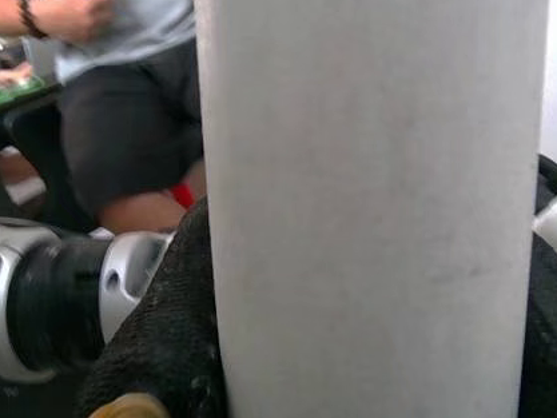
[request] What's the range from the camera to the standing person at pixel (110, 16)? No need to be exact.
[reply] I'd say 95 centimeters.
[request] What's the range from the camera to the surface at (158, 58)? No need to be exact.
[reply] I'd say 99 centimeters.
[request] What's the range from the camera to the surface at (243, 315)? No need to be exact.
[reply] I'd say 6 centimeters.
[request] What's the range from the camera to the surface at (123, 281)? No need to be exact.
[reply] I'd say 22 centimeters.
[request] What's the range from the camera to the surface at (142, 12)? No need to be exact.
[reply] I'd say 97 centimeters.
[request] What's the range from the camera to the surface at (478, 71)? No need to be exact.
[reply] I'd say 5 centimeters.
